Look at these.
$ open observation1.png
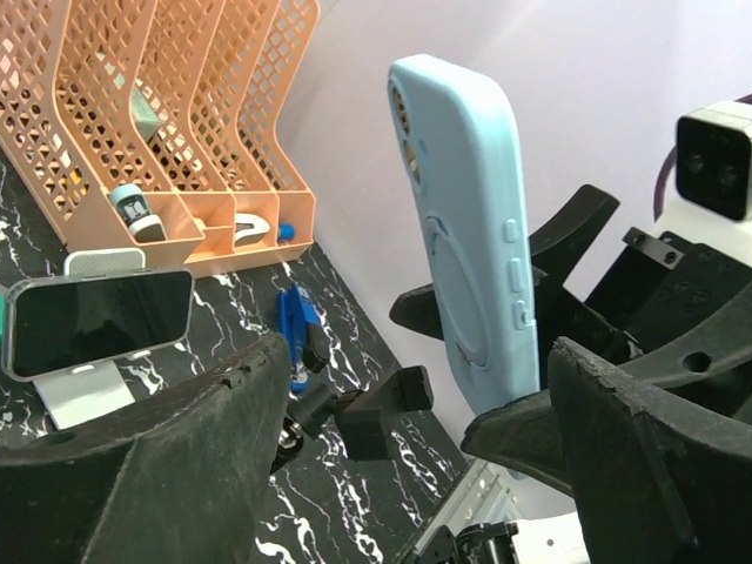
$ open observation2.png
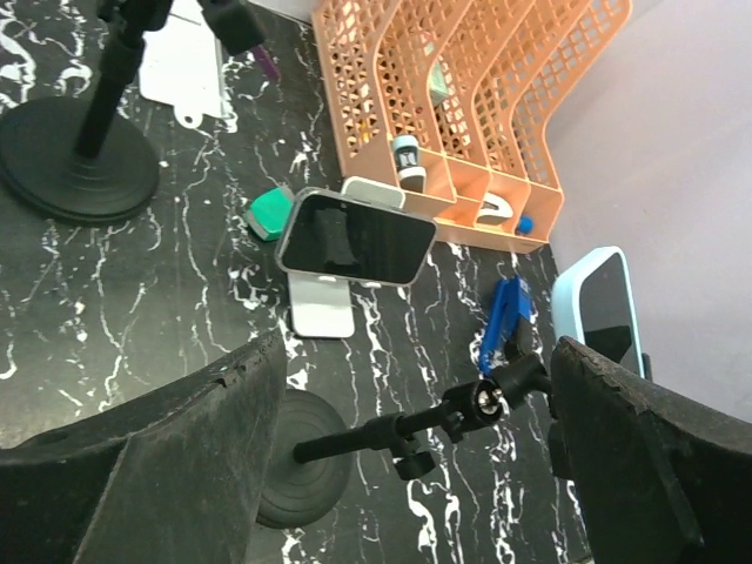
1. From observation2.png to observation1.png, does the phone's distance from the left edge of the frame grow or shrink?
shrink
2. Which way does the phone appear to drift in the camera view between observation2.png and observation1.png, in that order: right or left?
left
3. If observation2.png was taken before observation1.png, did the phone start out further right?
yes
